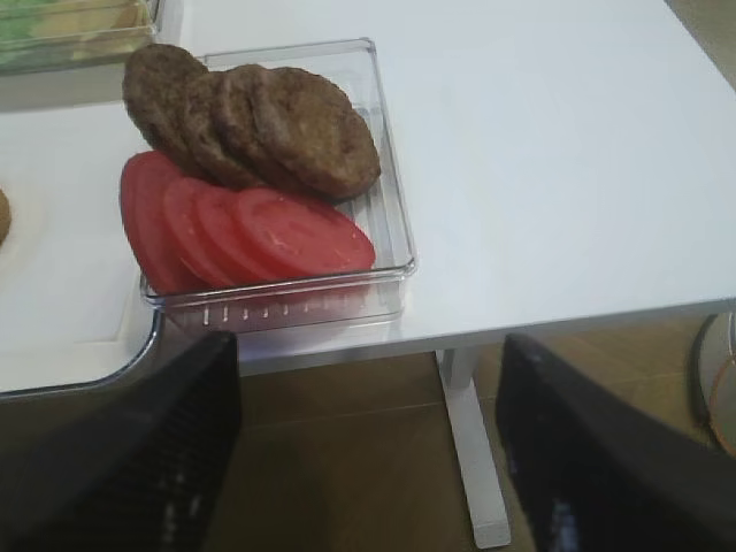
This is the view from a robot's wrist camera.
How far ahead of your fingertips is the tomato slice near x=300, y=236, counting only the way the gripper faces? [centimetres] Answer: around 17.8 centimetres
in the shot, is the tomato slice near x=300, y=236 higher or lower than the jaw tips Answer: higher
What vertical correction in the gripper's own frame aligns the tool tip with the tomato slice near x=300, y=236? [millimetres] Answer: 31 millimetres down
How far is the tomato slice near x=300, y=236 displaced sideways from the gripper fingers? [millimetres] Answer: 36 millimetres left
